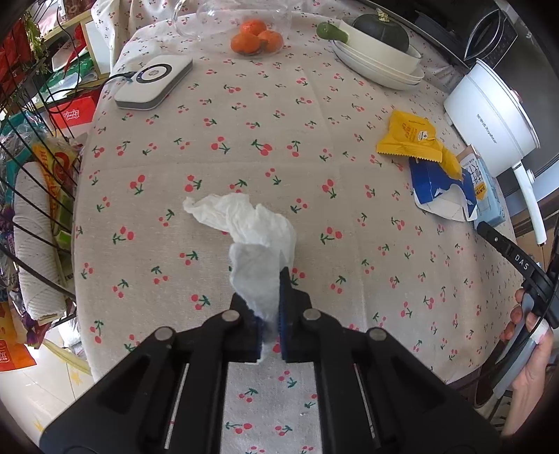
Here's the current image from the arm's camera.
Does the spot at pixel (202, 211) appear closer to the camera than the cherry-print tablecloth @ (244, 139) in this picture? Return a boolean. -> true
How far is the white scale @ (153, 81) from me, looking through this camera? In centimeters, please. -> 16.6 cm
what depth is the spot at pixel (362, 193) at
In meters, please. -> 0.180 m
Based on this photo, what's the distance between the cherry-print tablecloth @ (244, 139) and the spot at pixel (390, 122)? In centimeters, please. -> 18.6 cm
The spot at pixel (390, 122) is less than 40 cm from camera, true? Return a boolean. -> true
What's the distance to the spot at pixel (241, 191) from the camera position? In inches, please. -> 6.2 in
